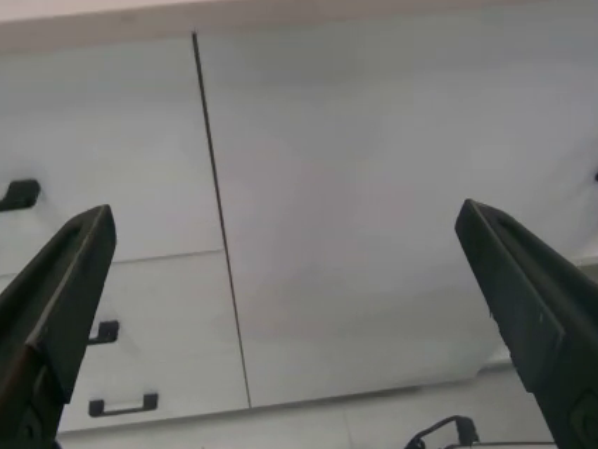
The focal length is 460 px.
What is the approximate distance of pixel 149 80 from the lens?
0.944 feet

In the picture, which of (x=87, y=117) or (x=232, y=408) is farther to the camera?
(x=232, y=408)

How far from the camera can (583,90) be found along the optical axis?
0.37 meters

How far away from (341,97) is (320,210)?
0.12 m

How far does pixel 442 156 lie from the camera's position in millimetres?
393

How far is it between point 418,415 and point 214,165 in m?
0.71

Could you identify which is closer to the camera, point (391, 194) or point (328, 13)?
point (328, 13)

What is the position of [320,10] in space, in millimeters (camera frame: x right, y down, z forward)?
(11, -122, 269)

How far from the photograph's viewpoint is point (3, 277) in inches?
16.14

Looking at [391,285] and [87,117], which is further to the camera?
[391,285]

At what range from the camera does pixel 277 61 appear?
0.30 meters

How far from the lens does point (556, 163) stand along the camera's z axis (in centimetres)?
42.8

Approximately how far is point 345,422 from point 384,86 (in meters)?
0.70

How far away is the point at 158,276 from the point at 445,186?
28.3cm

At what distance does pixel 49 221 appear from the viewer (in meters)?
0.36

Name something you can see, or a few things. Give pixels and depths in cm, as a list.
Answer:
- white drawer fronts (59,206): 35.5 cm

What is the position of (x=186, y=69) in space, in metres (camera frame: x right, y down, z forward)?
(-0.071, -0.098, 0.288)

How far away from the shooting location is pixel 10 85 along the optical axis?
0.890 feet
